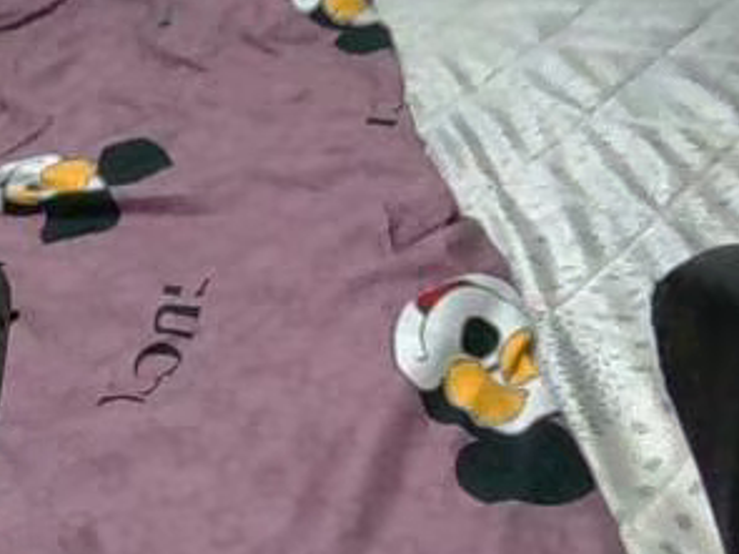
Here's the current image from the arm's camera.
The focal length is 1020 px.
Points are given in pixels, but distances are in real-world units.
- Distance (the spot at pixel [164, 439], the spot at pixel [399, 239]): 16.6 centimeters
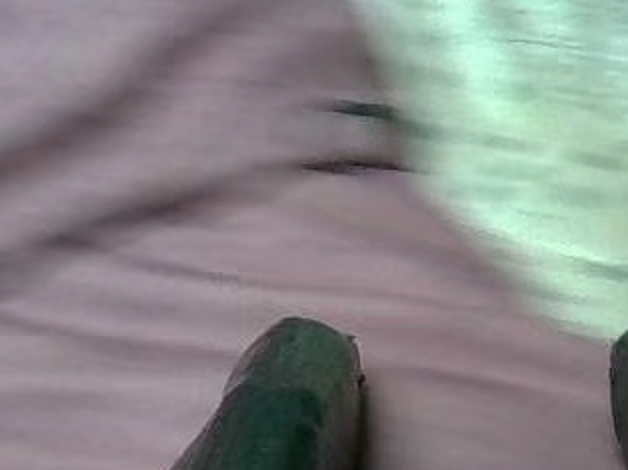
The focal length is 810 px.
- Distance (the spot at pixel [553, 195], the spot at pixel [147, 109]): 7.9 centimeters
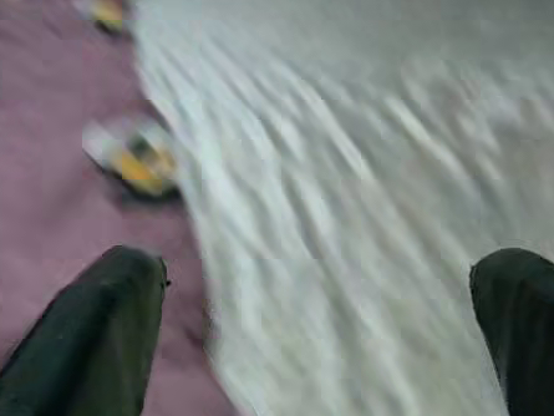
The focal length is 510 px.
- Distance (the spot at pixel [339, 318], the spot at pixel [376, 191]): 14.2 centimeters
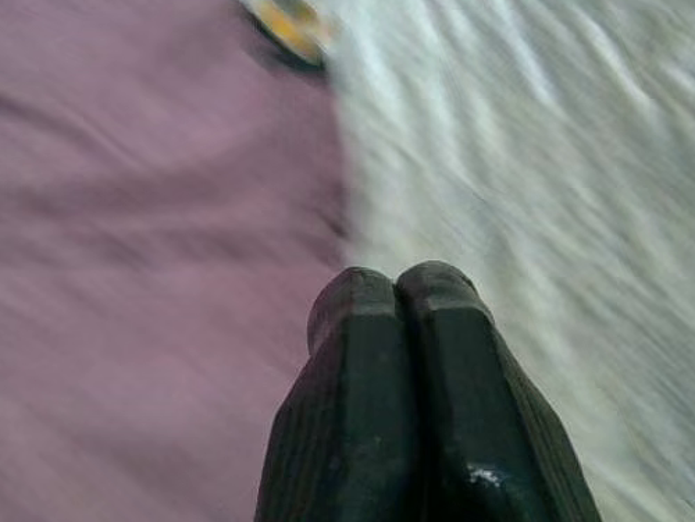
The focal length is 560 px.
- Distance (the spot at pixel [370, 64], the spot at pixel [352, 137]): 8.0 centimeters
